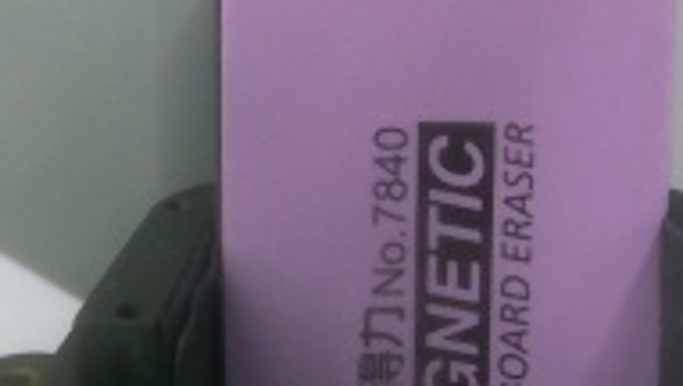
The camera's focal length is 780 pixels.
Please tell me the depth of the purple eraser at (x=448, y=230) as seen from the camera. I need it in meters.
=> Maybe 0.086 m.
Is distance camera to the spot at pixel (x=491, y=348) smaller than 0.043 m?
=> no
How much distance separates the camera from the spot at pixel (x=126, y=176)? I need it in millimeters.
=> Looks like 116 mm.
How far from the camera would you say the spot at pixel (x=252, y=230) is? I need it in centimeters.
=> It's about 8.5 cm away.
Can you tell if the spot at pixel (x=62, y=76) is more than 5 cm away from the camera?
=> yes
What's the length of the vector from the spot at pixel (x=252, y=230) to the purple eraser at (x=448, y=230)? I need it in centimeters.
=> It's about 2.2 cm.
